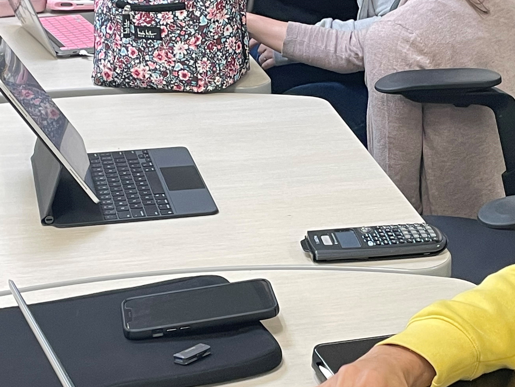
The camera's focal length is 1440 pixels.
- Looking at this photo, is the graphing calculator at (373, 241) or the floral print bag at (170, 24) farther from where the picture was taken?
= floral print bag
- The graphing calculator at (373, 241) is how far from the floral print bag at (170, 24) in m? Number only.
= 0.63
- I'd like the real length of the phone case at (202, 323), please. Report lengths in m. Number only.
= 0.17
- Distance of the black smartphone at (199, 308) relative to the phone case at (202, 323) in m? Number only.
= 0.02
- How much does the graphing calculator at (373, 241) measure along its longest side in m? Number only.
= 0.17
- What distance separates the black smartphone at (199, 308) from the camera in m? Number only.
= 1.54
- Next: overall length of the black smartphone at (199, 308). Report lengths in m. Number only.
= 0.17
